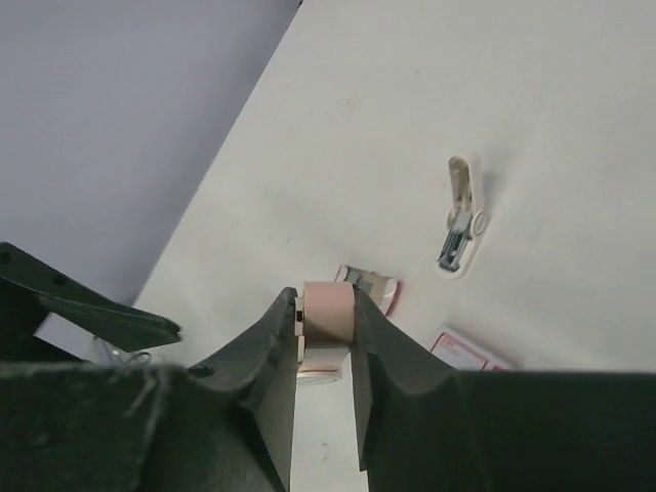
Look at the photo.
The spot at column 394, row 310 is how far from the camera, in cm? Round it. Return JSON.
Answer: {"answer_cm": 38}
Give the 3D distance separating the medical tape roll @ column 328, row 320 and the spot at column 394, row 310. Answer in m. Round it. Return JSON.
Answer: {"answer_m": 0.26}
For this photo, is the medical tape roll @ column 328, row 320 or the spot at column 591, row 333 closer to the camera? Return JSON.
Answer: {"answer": "medical tape roll @ column 328, row 320"}
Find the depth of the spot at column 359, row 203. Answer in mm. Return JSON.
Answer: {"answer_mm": 454}
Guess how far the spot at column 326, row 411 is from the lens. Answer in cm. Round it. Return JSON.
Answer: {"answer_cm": 38}
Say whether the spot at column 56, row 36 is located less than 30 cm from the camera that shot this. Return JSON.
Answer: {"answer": false}
